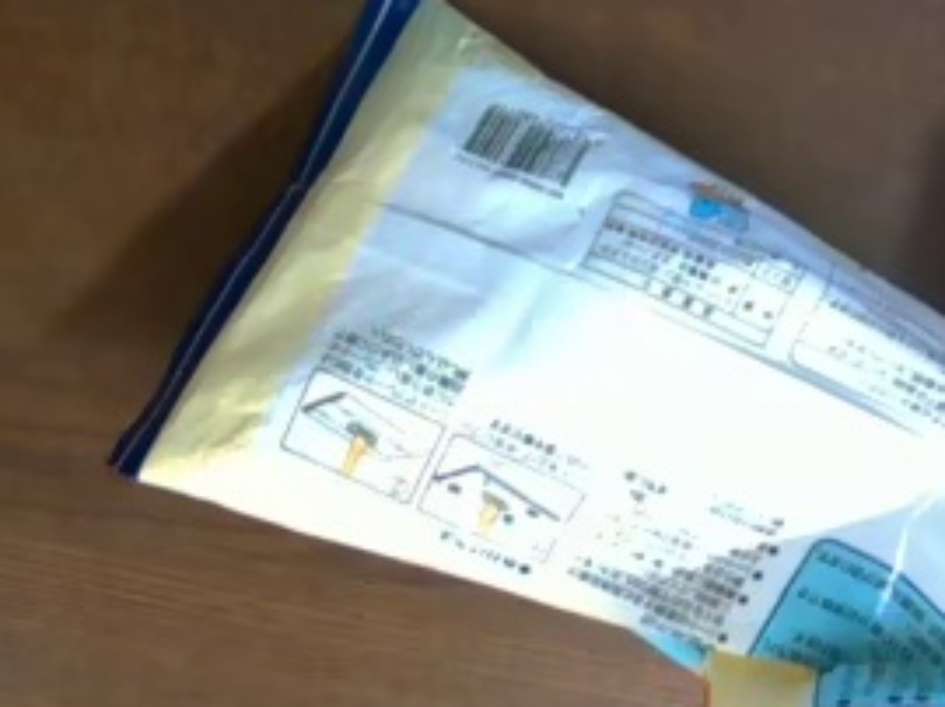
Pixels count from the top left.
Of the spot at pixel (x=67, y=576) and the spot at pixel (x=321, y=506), the spot at pixel (x=321, y=506) is higher.
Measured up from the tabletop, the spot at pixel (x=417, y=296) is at 47 mm.
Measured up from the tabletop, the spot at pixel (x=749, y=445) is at 54 mm.
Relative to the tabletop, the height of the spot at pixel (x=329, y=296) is 47 mm.
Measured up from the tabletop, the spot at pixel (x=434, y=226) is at 44 mm.
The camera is 289 mm above the tabletop.
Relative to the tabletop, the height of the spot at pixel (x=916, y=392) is 59 mm.
